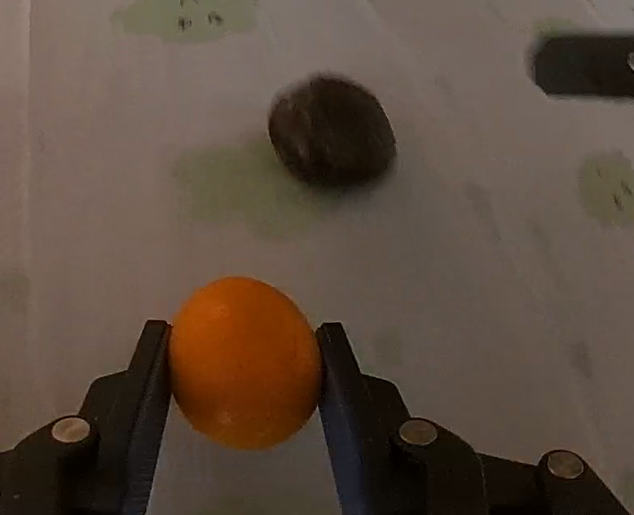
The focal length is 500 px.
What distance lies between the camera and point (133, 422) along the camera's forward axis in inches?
3.05

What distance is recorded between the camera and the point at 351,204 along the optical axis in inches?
7.09

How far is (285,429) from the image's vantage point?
0.10 meters

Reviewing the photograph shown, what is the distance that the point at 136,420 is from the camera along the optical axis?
0.259 feet

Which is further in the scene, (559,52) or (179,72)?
(179,72)

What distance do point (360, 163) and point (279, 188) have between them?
3.0cm

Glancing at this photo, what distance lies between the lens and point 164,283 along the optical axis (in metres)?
0.15

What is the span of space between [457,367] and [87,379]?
0.12 m

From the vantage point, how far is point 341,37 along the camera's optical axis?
22.0 centimetres

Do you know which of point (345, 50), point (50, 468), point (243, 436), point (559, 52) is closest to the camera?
point (50, 468)

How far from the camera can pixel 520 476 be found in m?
0.07

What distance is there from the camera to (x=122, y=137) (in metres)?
0.17

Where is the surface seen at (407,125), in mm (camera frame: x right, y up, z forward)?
(39, 55, 206)

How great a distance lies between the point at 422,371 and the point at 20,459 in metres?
0.12

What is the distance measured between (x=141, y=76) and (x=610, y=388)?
0.23 meters

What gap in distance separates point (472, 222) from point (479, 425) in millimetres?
78

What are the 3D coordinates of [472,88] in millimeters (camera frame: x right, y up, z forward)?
(79, 81, 229)

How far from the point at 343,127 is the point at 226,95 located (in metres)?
0.05

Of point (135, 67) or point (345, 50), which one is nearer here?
point (135, 67)

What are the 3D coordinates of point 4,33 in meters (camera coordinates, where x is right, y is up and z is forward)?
(-0.135, 0.097, 0.171)

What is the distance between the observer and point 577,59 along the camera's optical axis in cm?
12.0

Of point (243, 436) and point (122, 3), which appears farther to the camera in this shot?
point (122, 3)

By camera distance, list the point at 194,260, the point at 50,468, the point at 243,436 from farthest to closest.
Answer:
1. the point at 194,260
2. the point at 243,436
3. the point at 50,468
